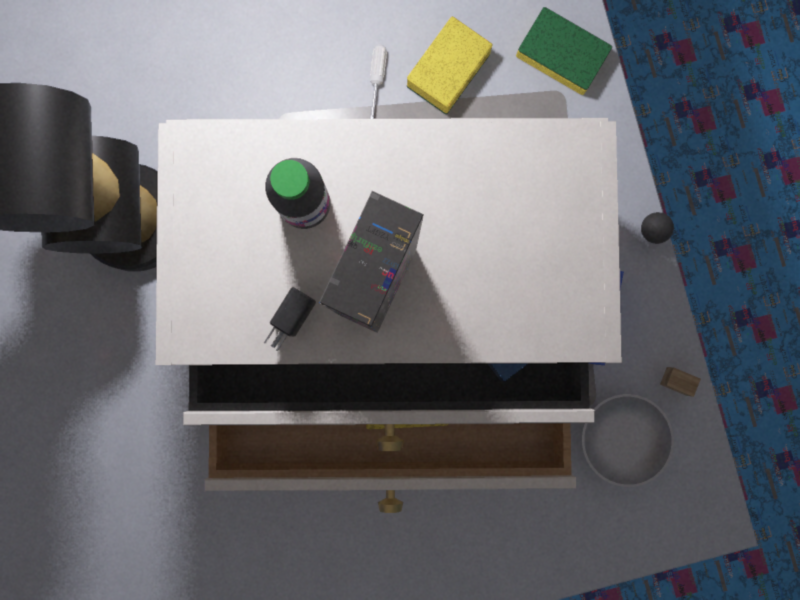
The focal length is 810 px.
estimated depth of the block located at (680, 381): 99.9 centimeters
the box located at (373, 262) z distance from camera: 56.0 centimeters
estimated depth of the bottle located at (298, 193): 65.2 centimeters
